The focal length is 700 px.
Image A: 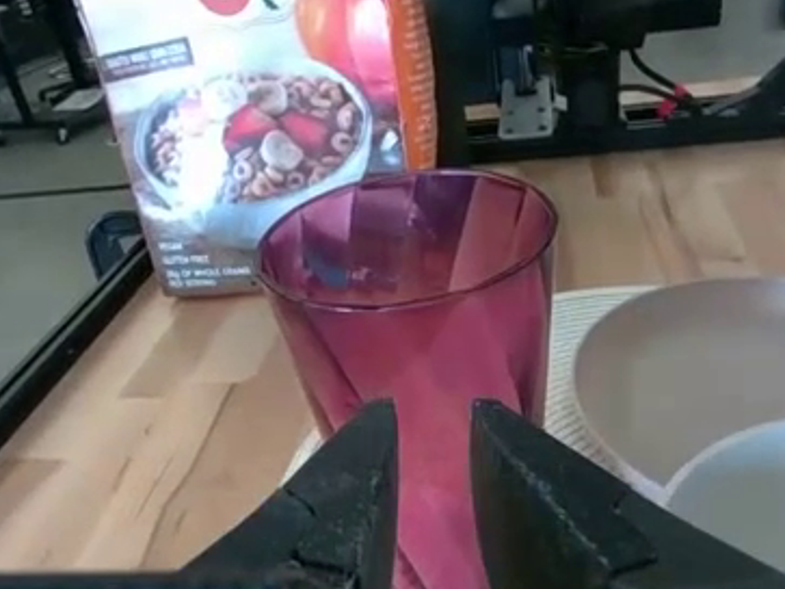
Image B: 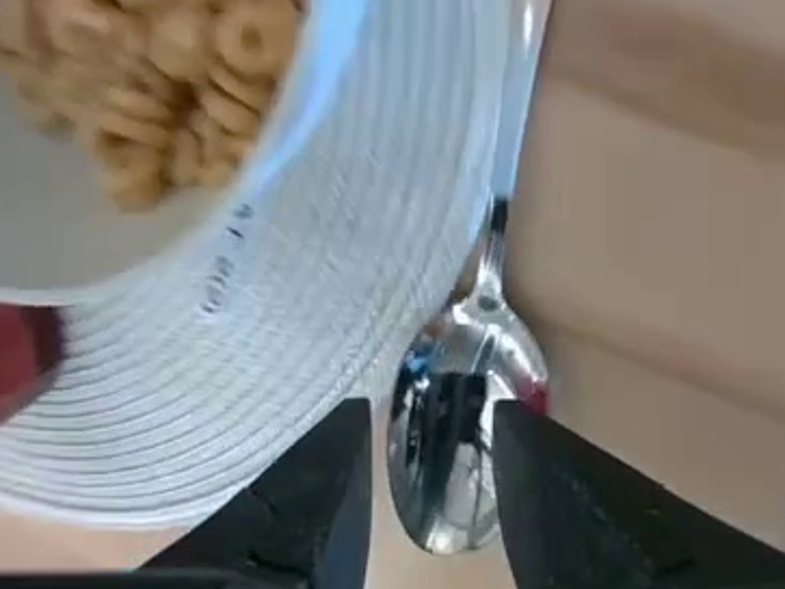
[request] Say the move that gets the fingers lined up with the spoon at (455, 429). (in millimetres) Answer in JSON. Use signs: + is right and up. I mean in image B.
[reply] {"right_mm": 11, "up_mm": -32}
